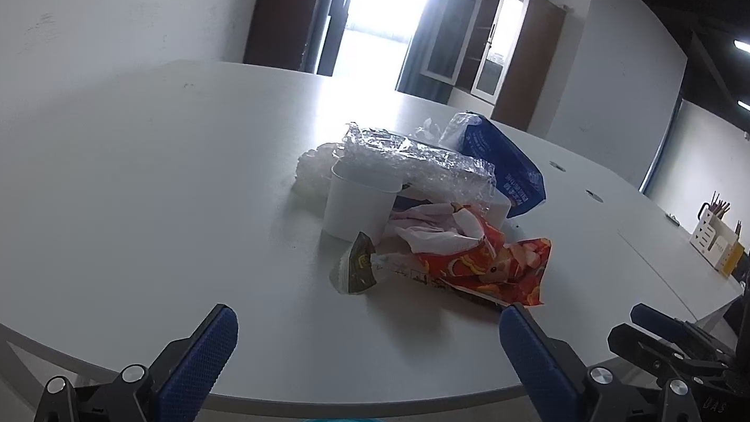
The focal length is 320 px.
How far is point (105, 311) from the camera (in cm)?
15.0
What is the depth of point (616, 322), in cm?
27.8
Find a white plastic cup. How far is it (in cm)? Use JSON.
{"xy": [362, 194], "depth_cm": 26.8}
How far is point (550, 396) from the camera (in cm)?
7.2
